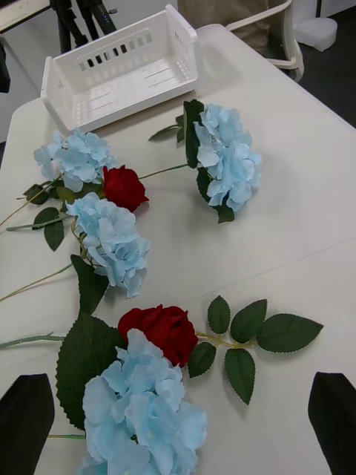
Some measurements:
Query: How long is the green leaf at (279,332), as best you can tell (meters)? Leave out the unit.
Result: 0.066
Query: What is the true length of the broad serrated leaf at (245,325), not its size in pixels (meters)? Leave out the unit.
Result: 0.060
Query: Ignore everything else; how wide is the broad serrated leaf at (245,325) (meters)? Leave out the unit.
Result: 0.031
